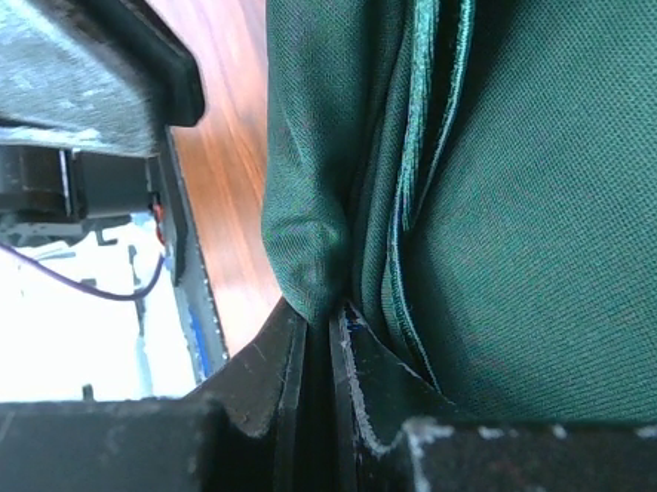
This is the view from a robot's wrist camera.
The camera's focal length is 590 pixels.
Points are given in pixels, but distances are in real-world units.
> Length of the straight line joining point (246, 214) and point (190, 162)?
About 14.7 centimeters.
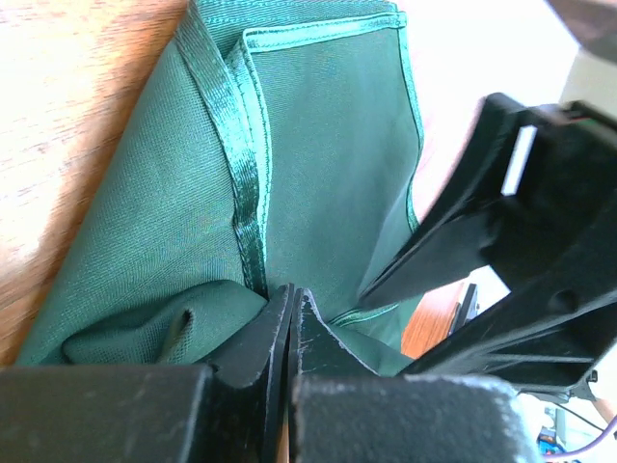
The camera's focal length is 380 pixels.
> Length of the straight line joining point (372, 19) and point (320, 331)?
About 15.4 centimeters.
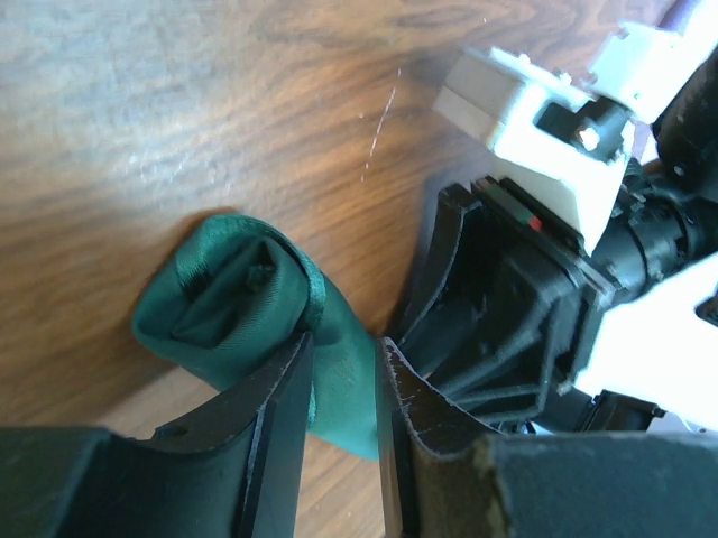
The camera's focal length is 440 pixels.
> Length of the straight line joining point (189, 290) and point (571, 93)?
About 12.6 centimeters.
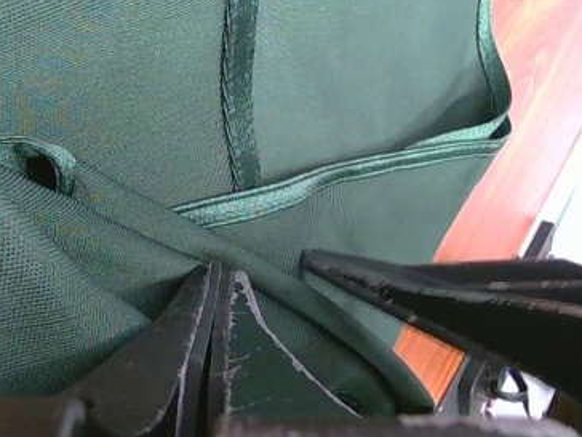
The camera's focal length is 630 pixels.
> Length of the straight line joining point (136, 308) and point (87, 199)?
About 2.4 centimeters.
